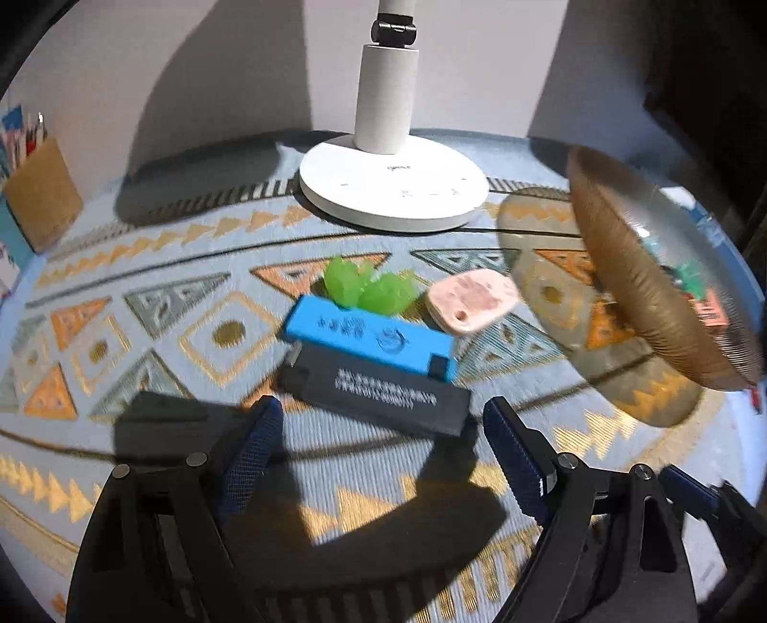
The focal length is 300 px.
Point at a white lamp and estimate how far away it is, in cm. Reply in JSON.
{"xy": [391, 187], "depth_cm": 19.4}
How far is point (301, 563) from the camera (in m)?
0.082
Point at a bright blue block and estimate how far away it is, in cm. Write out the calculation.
Position in the image: (369, 338)
Edge pixels: (288, 315), (453, 357)
Size in the image = sqrt((453 - 288)**2 + (357 - 315)**2) = 170 px
Real size ~ 7.7 cm
Distance from the camera = focal length * real size / size in the image = 300 * 7.7 / 170 = 13.6 cm
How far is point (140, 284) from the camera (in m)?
0.149
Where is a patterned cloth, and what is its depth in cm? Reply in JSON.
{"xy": [144, 336], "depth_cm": 12.9}
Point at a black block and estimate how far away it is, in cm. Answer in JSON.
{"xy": [379, 398], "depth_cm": 11.4}
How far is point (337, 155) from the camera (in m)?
0.217
